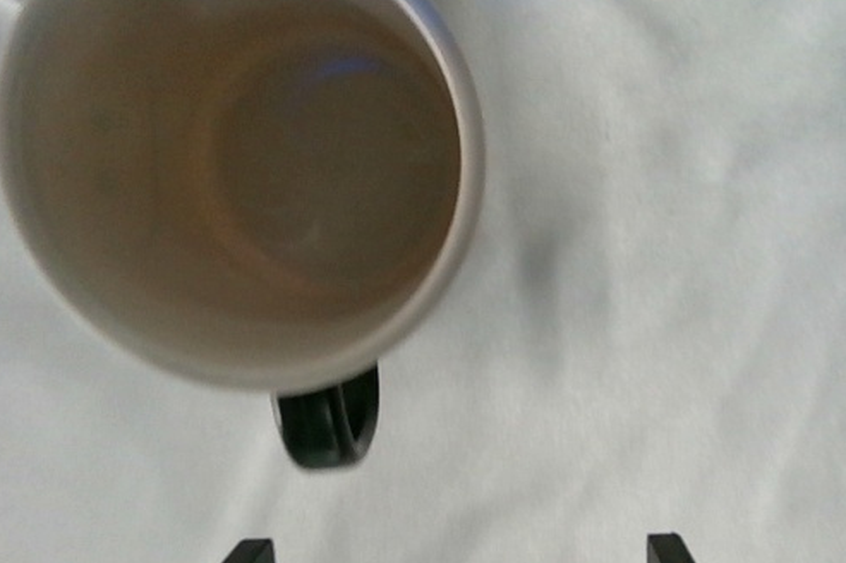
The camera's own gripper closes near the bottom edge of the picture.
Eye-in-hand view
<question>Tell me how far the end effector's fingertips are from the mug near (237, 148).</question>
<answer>0.137 metres.</answer>
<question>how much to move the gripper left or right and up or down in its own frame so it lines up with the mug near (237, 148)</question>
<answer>0.072 metres to the left, 0.103 metres up.</answer>
